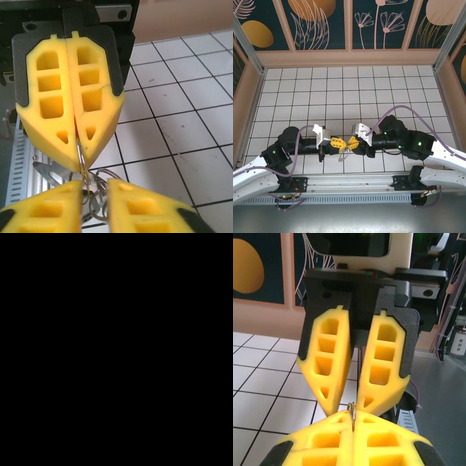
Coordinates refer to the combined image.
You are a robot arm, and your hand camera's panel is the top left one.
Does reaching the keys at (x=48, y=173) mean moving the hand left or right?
Left.
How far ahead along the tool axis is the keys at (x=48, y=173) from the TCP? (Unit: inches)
8.6 in.
